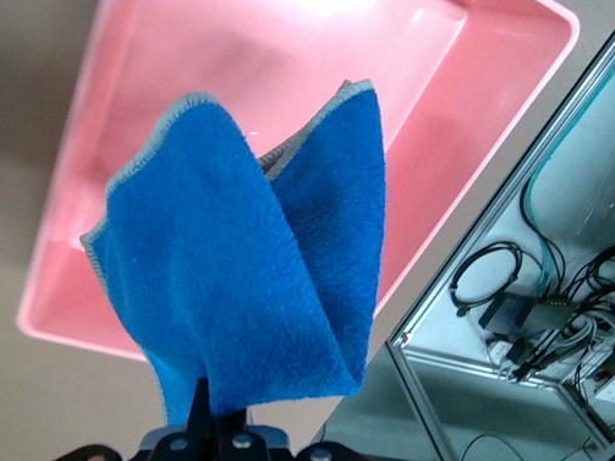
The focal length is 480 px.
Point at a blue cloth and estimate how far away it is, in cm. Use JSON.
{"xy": [236, 267], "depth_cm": 13.6}
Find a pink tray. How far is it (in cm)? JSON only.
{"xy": [258, 20], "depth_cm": 32.6}
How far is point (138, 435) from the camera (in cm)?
56.1
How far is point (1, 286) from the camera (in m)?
0.43
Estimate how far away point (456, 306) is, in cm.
145.2
